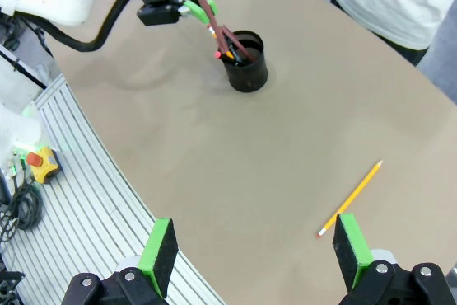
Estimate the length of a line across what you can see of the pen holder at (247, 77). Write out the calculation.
Physical size ~ 12.0 cm
Edge pixels: (240, 30), (248, 91)
Size in pixels = sqrt((248 - 240)**2 + (91 - 30)**2) = 62 px
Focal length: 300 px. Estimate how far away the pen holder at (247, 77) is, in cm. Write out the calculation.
Depth = focal length * physical size / size in pixels = 300 * 12.0 / 62 = 58.1 cm
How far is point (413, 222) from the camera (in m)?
0.478
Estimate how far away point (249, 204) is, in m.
0.529
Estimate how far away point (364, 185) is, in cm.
51.1
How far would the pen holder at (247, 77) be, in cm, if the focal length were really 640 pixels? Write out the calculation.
Depth = focal length * physical size / size in pixels = 640 * 12.0 / 62 = 123.9 cm
